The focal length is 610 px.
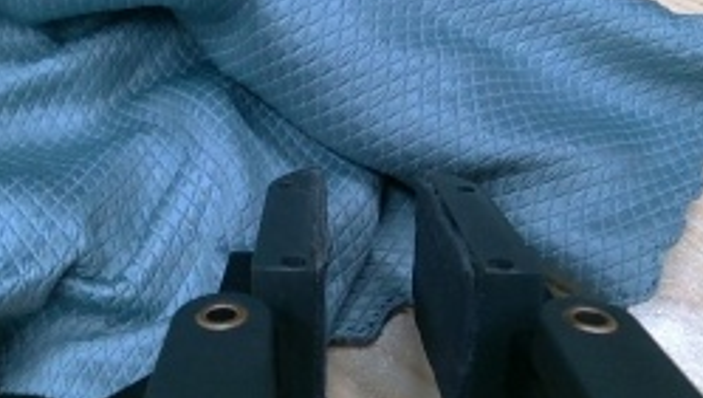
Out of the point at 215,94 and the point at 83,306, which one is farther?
the point at 215,94

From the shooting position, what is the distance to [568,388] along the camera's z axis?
6.3 centimetres

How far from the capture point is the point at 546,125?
0.10m

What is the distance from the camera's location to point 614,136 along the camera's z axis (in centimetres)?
10.6

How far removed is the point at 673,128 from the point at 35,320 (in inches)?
4.52

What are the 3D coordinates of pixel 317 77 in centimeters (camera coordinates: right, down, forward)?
(-0.6, -2.2, 11.3)

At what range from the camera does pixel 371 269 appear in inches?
4.10

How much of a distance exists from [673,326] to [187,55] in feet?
0.36

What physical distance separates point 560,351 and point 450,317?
0.02 meters

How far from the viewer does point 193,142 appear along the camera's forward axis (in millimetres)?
116

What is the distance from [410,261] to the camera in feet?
0.34

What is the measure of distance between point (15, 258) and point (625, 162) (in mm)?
102

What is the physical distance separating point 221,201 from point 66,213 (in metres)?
0.03

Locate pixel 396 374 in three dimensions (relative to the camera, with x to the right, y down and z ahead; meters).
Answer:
(0.008, 0.032, 0.111)

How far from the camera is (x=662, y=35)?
0.375 feet

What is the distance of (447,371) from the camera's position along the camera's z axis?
3.23 inches

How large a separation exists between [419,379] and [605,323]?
46 mm

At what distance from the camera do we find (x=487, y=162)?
0.337ft

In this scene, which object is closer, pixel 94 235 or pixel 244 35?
pixel 94 235

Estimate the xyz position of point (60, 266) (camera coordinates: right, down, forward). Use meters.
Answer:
(-0.047, 0.011, 0.097)
